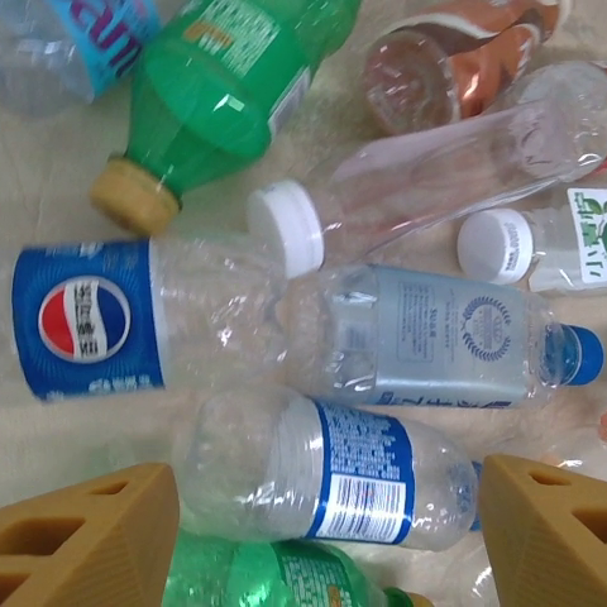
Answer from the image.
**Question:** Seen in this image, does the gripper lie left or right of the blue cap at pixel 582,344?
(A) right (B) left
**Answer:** B

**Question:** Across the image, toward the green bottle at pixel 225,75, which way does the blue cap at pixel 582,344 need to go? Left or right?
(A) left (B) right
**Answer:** A

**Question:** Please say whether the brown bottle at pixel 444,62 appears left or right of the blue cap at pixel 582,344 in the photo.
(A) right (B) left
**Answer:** B

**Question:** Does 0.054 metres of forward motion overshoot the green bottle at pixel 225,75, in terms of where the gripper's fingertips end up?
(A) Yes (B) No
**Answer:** B

